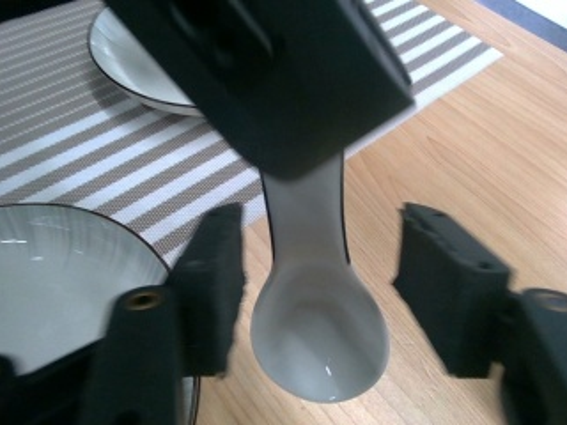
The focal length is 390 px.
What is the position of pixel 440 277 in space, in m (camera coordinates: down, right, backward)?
(0.014, 0.033, -0.081)

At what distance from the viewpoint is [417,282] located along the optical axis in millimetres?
92

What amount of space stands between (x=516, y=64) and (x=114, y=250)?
1.260ft

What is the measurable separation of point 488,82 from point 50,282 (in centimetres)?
37.3

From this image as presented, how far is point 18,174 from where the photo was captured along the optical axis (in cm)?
25.9

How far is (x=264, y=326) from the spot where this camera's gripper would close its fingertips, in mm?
33

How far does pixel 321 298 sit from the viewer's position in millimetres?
111

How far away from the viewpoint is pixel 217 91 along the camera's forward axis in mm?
55

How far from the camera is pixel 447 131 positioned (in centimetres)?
30.7

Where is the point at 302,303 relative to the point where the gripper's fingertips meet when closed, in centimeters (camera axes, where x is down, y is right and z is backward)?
(2.1, -0.5, 0.0)

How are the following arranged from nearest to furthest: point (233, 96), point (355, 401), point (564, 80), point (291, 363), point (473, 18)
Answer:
point (233, 96) < point (291, 363) < point (355, 401) < point (564, 80) < point (473, 18)

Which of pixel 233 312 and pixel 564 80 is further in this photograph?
pixel 564 80

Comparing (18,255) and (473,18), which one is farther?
(473,18)

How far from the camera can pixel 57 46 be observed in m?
0.33

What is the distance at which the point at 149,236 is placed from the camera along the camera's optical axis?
24.0 cm

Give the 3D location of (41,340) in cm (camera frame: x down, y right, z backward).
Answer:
(6.4, -12.0, -19.1)

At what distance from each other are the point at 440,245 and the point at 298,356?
60 mm

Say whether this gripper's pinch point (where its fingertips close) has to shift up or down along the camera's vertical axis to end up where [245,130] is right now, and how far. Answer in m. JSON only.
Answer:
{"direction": "up", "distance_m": 0.019}

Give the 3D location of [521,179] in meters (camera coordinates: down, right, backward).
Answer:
(-0.025, 0.178, -0.284)

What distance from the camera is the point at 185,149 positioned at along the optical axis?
0.28 m

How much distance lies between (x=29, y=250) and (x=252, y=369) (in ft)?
0.44

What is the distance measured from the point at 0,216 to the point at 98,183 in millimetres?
68

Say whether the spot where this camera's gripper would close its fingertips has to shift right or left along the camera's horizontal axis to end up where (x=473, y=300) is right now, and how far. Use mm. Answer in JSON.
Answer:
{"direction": "right", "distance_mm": 26}

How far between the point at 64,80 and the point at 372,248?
0.901ft

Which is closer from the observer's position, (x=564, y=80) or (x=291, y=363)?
(x=291, y=363)

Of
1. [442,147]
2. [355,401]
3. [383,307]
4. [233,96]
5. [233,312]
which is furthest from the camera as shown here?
[442,147]

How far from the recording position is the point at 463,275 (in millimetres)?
73
